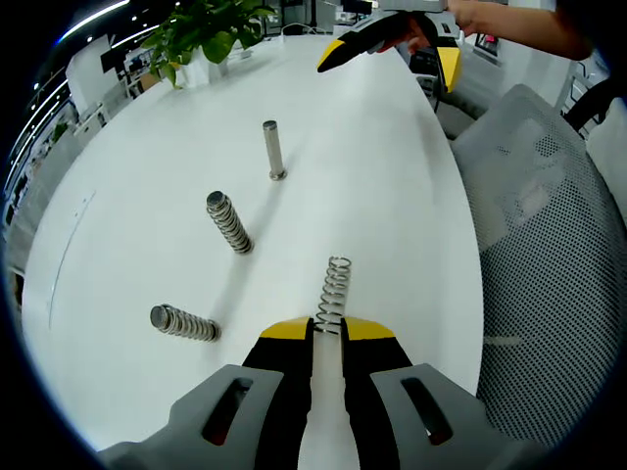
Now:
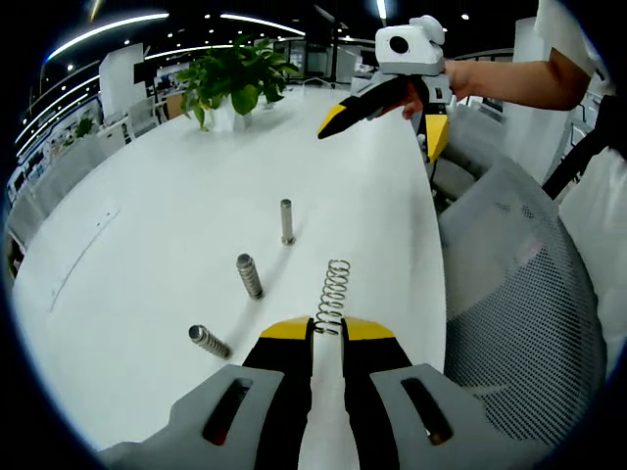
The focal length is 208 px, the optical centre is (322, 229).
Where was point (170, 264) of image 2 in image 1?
[144, 232]
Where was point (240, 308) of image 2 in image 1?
[225, 270]
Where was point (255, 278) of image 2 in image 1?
[237, 225]
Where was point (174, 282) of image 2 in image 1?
[149, 252]
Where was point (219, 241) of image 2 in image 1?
[196, 191]
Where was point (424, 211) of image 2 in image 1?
[434, 138]
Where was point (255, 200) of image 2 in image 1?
[235, 139]
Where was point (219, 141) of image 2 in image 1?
[194, 94]
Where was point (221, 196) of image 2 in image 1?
[197, 143]
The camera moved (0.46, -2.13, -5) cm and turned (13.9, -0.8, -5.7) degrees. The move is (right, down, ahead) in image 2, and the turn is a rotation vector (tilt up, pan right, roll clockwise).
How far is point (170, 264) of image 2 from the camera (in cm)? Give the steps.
Match in image 1: (144, 232)
Lens distortion: too large to triangulate
Estimated depth ≈ 21.0 cm
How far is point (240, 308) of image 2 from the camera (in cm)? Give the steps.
Match in image 1: (225, 270)
Lens distortion: too large to triangulate
Estimated depth ≈ 18.6 cm
